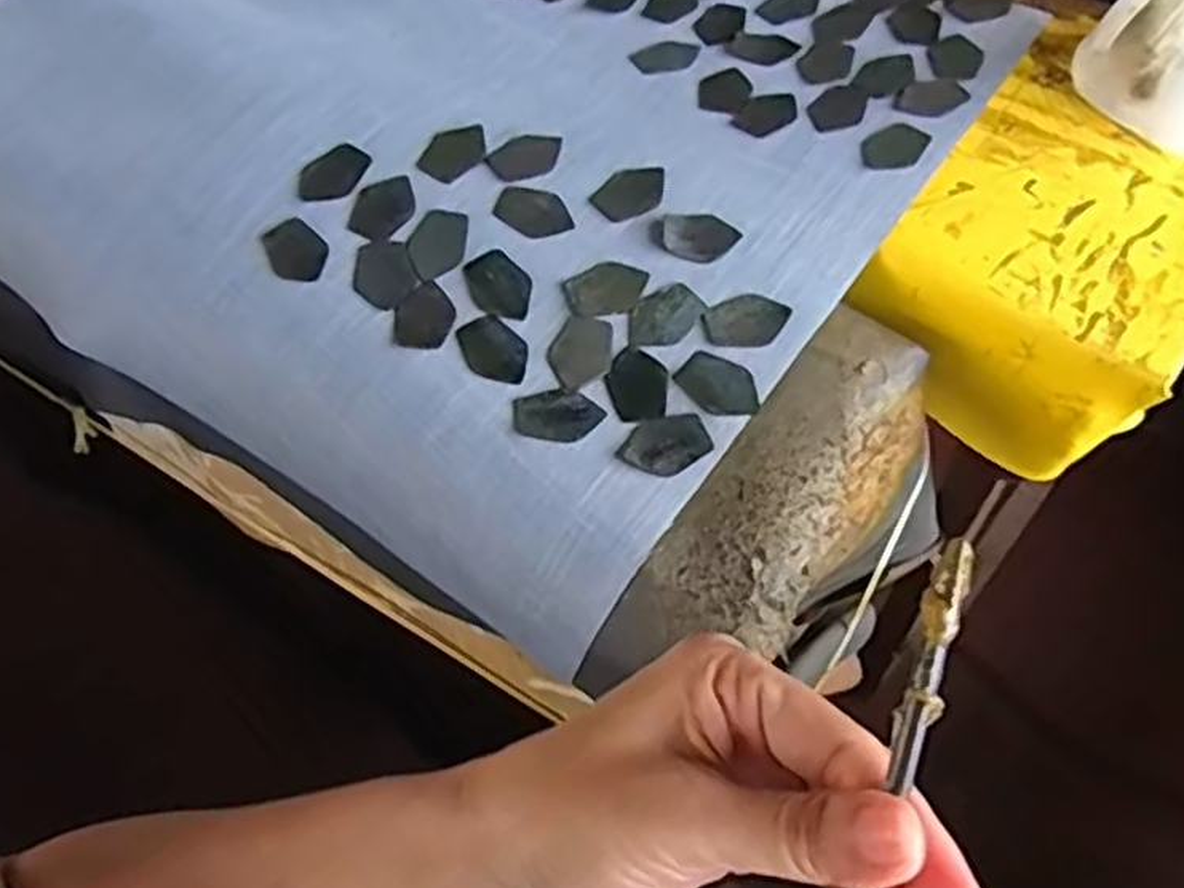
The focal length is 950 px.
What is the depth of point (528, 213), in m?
0.650
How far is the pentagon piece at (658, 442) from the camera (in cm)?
57.4
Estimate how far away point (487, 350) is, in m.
0.605
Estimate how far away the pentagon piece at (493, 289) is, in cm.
63.0
